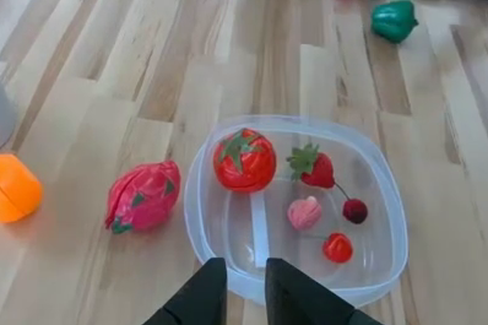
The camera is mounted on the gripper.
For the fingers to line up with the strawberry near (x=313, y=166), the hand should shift 7.4 centimeters right.
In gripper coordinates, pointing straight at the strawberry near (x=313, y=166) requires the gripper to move down.
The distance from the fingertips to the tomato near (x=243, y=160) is 20.3 centimeters.
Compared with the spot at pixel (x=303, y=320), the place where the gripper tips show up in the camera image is higher.
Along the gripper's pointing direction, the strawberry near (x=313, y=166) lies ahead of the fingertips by 24.6 centimeters.
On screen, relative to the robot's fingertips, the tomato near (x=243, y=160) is higher.
